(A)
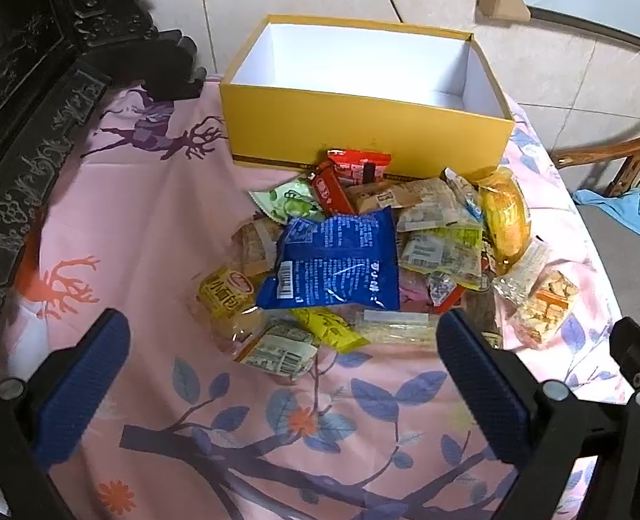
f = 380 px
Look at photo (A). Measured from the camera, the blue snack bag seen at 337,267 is 29.8cm away.
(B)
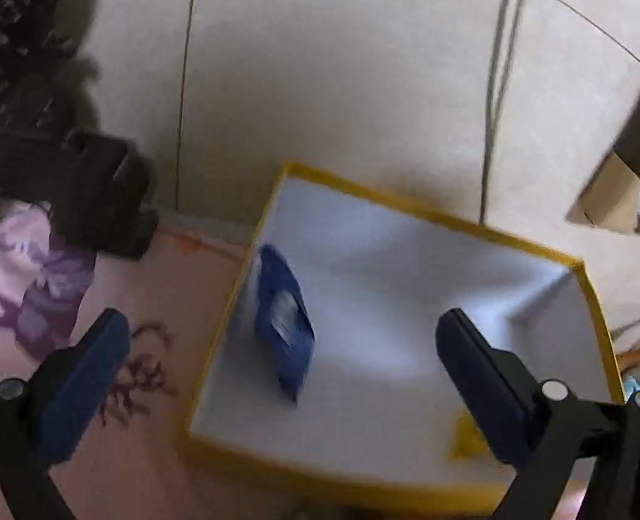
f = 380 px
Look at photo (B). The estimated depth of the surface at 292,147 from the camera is 33.5cm.
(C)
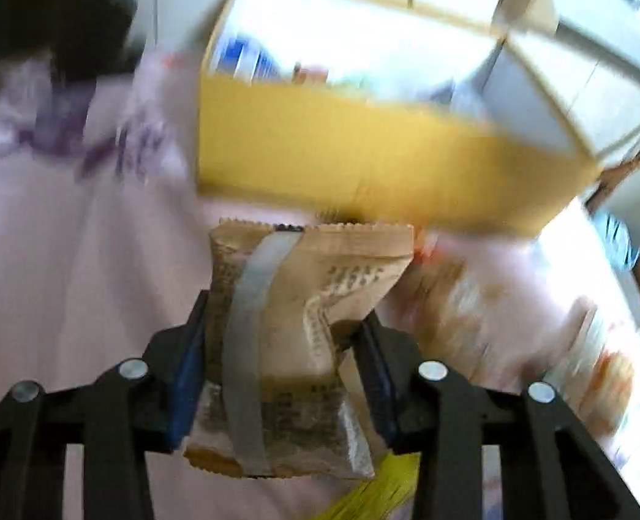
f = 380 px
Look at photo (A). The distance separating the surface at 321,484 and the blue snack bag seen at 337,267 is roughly 18.1cm.
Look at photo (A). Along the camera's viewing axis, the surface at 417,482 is 26.9cm out.
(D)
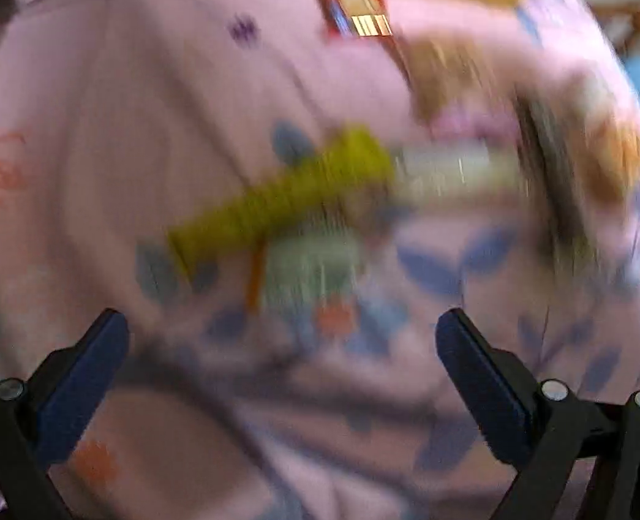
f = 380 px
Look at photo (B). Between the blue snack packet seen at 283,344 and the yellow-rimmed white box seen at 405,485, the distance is 12.4cm.
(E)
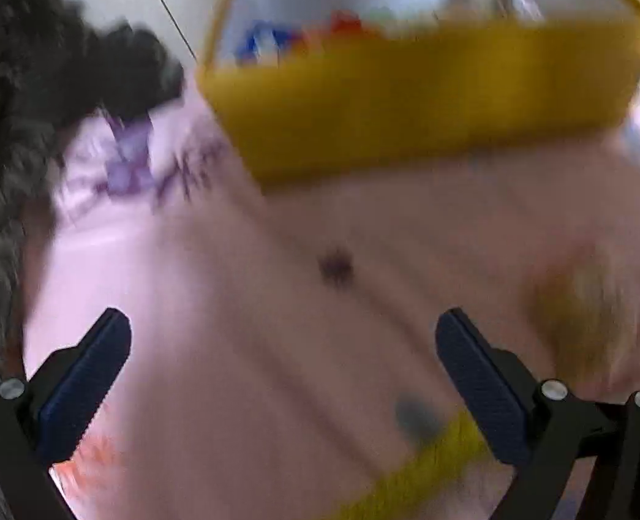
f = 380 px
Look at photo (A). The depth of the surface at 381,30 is 47.1cm.
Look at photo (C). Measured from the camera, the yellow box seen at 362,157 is 23.9cm away.
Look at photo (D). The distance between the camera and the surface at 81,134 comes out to 22.7cm.
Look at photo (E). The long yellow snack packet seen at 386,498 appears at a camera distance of 16.9cm.
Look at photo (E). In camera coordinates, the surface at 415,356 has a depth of 21.7cm.
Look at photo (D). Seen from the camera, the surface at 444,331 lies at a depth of 11.0cm.
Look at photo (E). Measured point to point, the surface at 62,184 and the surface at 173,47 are 22.4cm apart.
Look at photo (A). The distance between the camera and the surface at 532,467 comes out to 5.5cm.
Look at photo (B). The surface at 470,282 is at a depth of 35.7cm.
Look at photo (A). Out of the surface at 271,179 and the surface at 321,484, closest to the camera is the surface at 321,484.
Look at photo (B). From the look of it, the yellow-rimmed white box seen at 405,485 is 15.2cm from the camera.
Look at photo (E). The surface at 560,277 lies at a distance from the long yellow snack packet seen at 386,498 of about 16.8cm.
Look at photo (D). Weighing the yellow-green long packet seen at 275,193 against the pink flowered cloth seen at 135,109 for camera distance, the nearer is the yellow-green long packet.
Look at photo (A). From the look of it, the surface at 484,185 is 36.7cm from the camera.
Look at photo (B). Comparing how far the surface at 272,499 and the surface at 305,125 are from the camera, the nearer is the surface at 272,499.
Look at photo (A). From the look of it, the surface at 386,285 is 30.0cm from the camera.
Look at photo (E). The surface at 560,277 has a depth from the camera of 21.0cm.
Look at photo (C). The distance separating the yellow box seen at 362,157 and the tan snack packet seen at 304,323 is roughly 17.4cm.
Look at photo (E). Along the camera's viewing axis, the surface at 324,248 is 26.1cm out.
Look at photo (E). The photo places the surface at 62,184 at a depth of 36.5cm.
